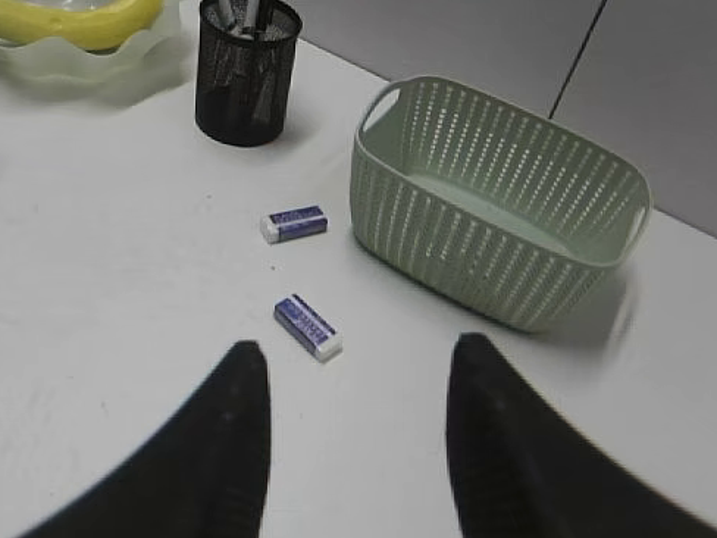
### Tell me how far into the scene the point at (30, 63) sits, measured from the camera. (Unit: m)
0.594 m

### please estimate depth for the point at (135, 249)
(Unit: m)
0.509 m

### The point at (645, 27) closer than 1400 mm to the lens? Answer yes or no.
yes

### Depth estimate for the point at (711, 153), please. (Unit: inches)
24.2 in

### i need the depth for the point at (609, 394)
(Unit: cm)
50.1 cm

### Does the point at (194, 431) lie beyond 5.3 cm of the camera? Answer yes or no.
yes

